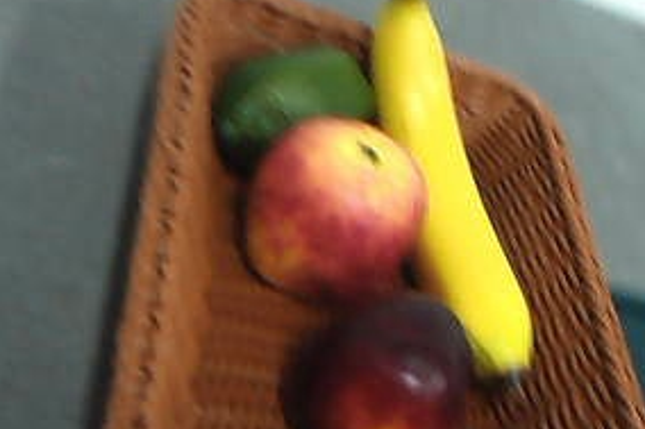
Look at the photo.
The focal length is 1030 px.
(1) Quick check: width of the red-orange apple at pixel [334, 196], in inches? Just the number.
Solution: 2.6
(2) what depth is the yellow banana at pixel [462, 264] at
Use inches. Just the number.
Solution: 16.7
(3) depth from camera for the green avocado at pixel [271, 94]
Use inches. Just the number.
Solution: 17.1
